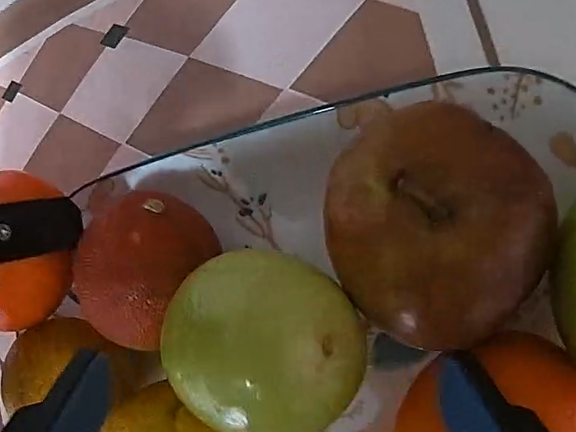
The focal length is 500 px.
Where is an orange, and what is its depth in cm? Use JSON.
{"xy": [147, 241], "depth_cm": 15.3}
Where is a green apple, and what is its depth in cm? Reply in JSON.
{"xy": [260, 344], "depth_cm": 12.1}
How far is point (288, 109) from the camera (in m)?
0.195
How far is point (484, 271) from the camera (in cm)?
10.9
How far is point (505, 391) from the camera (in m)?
0.111
